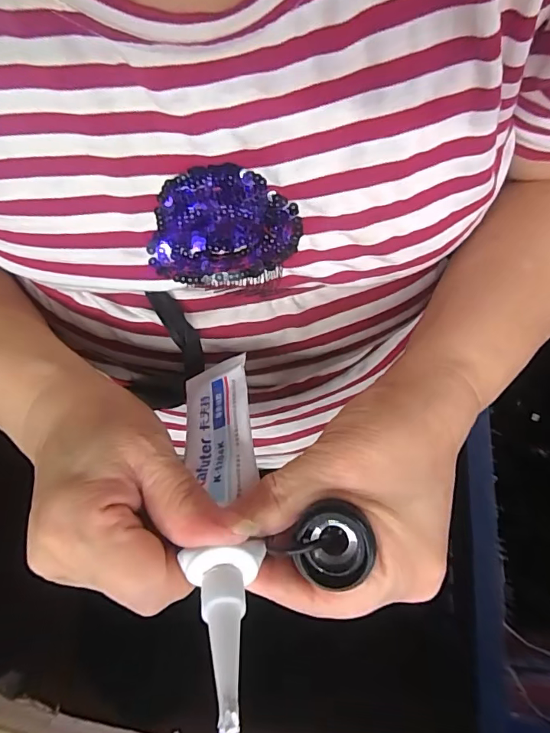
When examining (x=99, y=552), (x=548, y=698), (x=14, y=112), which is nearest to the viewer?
(x=99, y=552)

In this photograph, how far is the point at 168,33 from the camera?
0.159 meters

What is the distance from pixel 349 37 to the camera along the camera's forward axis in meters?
0.160

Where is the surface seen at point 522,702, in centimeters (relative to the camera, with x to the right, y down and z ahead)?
(22.1, 30.0, 43.8)

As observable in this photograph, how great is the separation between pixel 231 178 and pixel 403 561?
0.170 meters

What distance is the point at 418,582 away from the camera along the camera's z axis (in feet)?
0.551

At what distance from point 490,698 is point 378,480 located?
0.356m

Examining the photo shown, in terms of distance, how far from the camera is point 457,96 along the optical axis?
165 mm

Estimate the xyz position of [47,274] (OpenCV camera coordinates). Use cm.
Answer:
(-11.5, -4.7, 22.6)

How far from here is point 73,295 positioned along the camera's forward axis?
265mm

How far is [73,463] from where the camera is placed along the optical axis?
0.562ft

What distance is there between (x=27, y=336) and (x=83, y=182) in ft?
0.291

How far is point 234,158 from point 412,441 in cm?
13.9

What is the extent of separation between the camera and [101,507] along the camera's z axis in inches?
6.42

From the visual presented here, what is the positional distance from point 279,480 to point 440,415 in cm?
6.7

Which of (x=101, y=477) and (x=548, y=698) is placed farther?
(x=548, y=698)

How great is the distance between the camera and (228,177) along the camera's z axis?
201mm

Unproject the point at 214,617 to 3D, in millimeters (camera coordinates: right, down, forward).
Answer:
(-20, 81, 154)

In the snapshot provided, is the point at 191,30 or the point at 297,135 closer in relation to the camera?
the point at 191,30

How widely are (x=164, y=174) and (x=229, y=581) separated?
16.7 centimetres

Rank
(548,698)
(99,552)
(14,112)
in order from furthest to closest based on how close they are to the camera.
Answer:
(548,698), (14,112), (99,552)

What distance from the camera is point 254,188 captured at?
203mm

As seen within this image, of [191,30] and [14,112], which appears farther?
[14,112]
